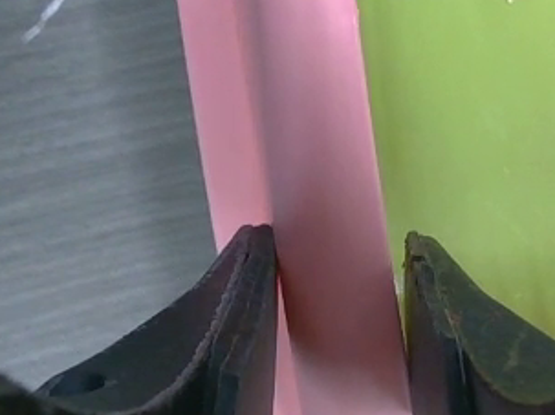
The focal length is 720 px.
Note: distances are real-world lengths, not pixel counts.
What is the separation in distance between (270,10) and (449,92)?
136mm

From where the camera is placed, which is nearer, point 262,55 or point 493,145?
point 262,55

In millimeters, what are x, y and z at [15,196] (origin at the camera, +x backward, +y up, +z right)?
(-250, 4, -86)

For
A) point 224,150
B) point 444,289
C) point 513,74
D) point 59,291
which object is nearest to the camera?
point 444,289

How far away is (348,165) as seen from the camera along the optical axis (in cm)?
11.7

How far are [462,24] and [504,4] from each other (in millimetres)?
15

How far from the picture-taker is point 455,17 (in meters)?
0.228

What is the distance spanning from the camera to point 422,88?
0.233 metres

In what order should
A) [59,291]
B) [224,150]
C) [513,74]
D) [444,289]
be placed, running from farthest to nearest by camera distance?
[59,291], [513,74], [224,150], [444,289]

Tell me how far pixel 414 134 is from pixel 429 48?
2.9cm

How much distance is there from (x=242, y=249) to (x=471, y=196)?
0.423 feet

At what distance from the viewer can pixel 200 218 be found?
9.75 inches

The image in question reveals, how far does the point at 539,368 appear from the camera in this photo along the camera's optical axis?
78 mm

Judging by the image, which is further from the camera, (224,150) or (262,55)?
(224,150)

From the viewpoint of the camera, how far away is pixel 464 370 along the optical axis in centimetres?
8.0

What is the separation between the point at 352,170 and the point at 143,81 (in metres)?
0.142

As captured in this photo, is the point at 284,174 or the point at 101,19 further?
the point at 101,19

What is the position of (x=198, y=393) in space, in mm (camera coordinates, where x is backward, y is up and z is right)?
(-72, -18, -7)

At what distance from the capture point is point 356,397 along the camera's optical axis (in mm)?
134

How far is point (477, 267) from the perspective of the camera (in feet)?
0.788

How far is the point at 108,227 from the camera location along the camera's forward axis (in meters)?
0.249

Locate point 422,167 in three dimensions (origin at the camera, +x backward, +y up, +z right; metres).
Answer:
(-0.238, 0.014, 0.049)

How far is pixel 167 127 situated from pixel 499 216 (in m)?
0.115
